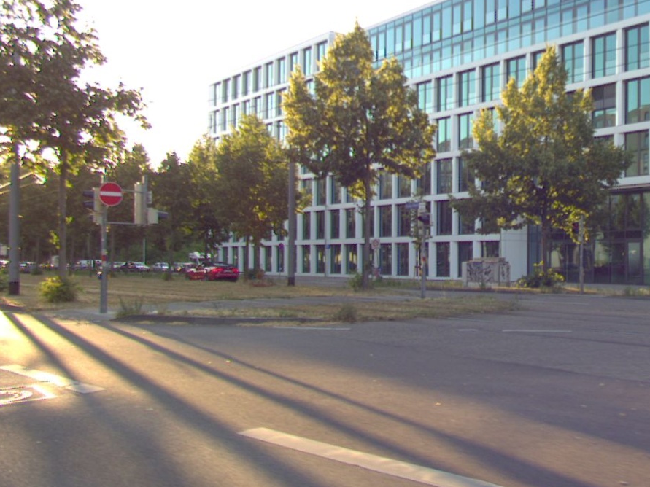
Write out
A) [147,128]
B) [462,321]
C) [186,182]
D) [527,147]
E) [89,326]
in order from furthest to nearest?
[186,182] > [527,147] > [147,128] > [89,326] > [462,321]

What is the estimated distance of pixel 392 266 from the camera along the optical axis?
65.5 meters

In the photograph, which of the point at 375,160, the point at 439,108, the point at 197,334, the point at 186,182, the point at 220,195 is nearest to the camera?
the point at 197,334

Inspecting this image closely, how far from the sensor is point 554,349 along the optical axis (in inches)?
403

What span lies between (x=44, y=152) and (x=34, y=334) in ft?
31.7

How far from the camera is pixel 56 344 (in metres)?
13.7

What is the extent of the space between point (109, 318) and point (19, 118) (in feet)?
22.7

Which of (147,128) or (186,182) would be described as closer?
(147,128)

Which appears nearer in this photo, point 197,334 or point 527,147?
point 197,334

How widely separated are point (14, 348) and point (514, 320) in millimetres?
9391

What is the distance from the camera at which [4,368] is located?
10827 mm

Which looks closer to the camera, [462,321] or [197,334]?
[197,334]

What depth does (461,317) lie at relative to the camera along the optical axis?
1617cm

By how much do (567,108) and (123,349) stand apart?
2741 centimetres

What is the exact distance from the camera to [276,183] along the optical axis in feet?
118

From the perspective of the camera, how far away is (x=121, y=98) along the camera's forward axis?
23.1m

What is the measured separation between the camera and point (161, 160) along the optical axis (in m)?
45.8

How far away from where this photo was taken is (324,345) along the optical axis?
11.8 m

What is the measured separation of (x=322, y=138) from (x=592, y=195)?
512 inches

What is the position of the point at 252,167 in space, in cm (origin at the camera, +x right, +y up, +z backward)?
(-338, 368, -3724)

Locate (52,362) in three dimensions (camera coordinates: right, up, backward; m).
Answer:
(-3.76, -1.64, -11.25)

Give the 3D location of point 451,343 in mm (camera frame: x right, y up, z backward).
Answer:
(2037, -1566, -11480)

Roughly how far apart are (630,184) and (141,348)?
39558 mm
